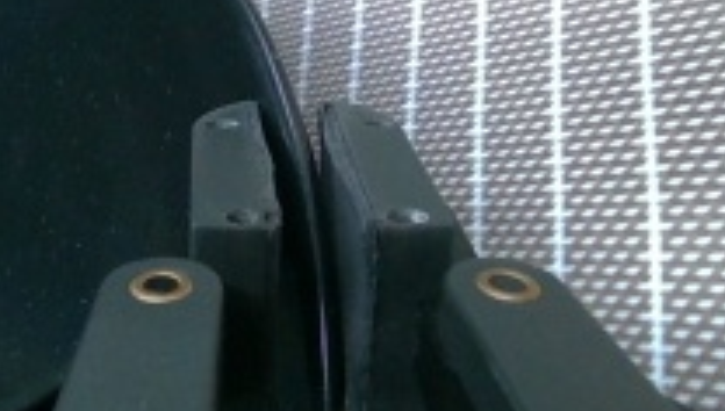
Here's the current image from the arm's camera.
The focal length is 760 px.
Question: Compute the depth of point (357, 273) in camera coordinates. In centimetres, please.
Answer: approx. 8.0 centimetres

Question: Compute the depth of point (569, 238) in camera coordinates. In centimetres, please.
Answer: approx. 11.4 centimetres

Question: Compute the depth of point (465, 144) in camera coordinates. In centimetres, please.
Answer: approx. 12.6 centimetres

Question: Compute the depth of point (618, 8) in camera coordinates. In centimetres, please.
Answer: approx. 11.5 centimetres

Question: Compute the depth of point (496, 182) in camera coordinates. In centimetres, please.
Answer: approx. 12.2 centimetres

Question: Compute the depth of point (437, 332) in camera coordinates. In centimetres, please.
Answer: approx. 7.5 centimetres

